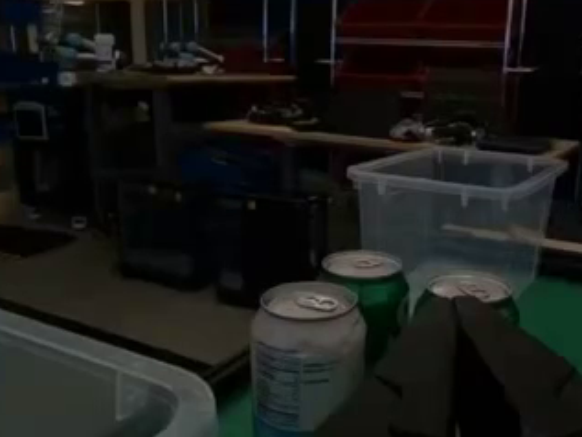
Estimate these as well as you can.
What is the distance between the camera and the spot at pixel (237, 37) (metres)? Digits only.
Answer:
4.943
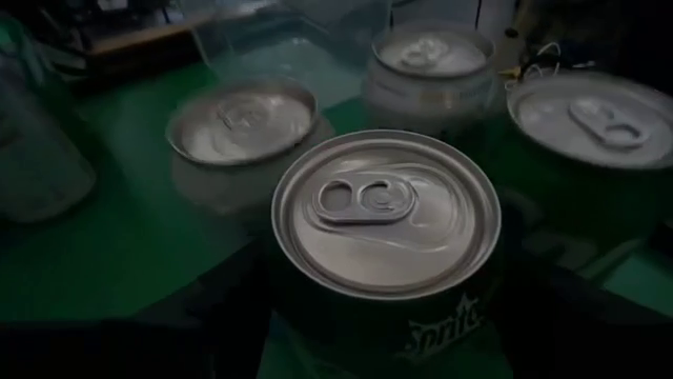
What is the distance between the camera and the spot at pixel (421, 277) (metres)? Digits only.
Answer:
0.072
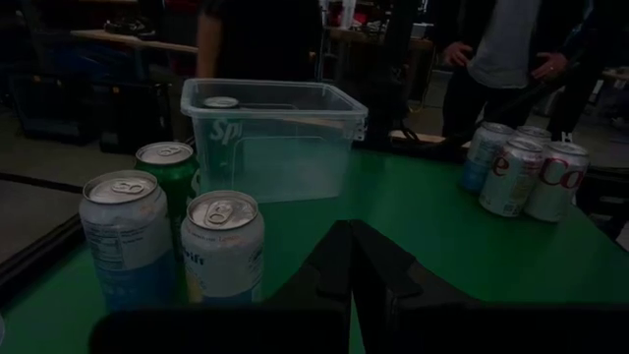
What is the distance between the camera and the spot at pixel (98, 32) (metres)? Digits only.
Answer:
2.618
